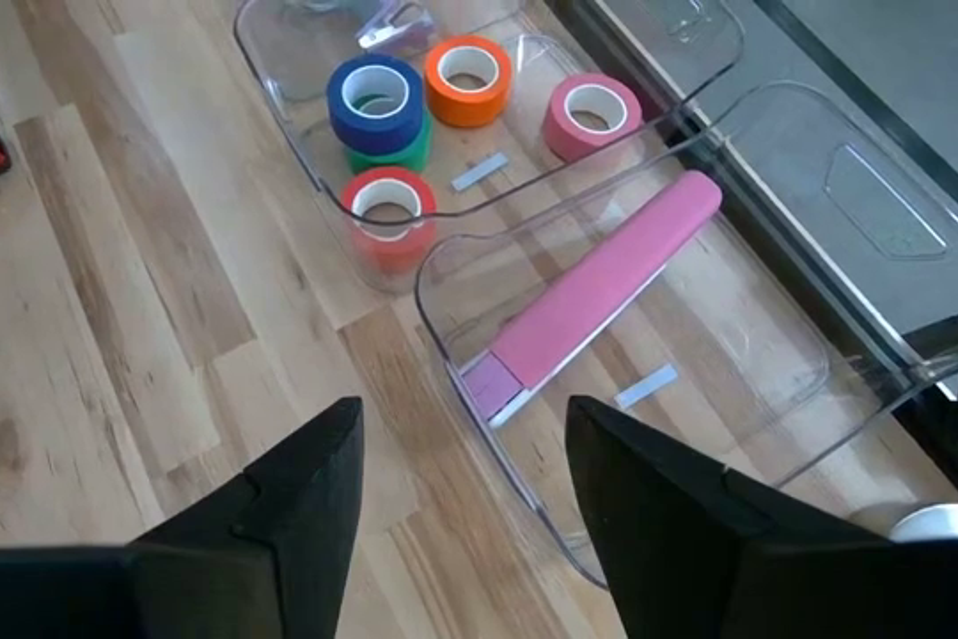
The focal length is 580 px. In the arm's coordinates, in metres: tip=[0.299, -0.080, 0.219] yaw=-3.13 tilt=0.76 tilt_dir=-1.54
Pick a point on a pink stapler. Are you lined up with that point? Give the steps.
Pink stapler: pixel (595, 283)
Spot straight below the gripper: (440, 517)
Error right in the image: about 0.079 m
Error up in the image: about 0.109 m
Image right, in the arm's axes = (cos(yaw), sin(yaw)) = (cos(-3.13), sin(-3.13)) = (-1.000, -0.012)
Image up, in the arm's axes = (-sin(yaw), cos(yaw)) = (0.012, -1.000)
Move = error right * image right + error up * image up = 0.079 * (-1.000, -0.012) + 0.109 * (0.012, -1.000) = (-0.078, -0.110) m
New position = tip + move = (0.299, -0.080) + (-0.078, -0.110) = (0.221, -0.190) m
Distance to move = sqrt((-0.078)^2 + (-0.110)^2) = 0.135 m
Lined up (within 0.02 m)? 0.135 >= 0.02, so no
